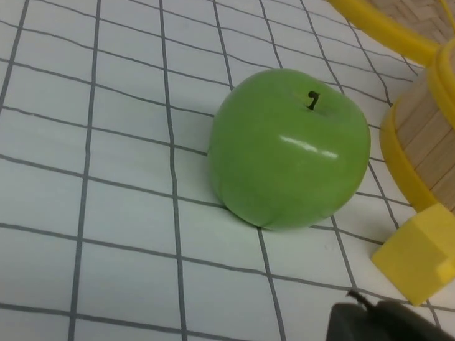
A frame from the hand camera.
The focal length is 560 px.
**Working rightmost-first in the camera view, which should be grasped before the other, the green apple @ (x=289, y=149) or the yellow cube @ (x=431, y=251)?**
The yellow cube

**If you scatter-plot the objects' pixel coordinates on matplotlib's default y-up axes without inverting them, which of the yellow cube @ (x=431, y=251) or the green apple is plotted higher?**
The yellow cube

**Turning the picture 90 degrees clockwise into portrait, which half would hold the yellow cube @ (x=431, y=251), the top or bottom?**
Bottom

